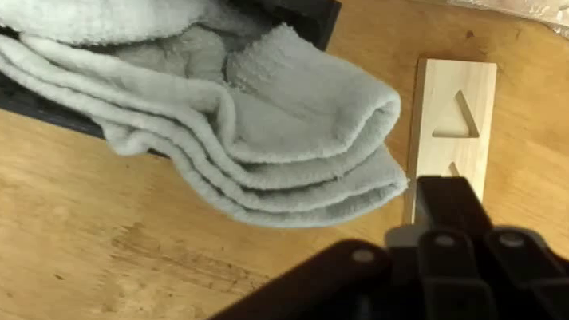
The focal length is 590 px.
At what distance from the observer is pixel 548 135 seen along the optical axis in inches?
16.22

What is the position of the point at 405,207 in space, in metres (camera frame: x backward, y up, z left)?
(-0.395, -0.033, -0.083)

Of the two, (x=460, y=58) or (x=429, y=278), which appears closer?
(x=429, y=278)

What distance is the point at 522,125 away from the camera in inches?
15.98

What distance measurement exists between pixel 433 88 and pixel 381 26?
5.3cm

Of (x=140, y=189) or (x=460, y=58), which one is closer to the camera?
(x=140, y=189)

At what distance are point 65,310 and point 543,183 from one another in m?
0.33

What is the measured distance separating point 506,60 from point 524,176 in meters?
0.09

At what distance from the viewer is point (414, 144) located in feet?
1.25

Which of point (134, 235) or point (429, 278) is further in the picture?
point (134, 235)

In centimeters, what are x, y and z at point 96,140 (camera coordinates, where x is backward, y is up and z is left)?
(-34.6, 1.2, 10.7)

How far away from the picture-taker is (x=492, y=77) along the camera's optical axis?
37.9 centimetres

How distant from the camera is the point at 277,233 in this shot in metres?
0.38

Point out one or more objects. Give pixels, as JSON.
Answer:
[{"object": "white towel", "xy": [295, 93]}]

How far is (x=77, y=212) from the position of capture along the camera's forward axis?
353 mm

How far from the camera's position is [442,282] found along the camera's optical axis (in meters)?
0.10

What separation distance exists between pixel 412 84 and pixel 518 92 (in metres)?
0.08

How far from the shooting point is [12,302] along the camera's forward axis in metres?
0.36
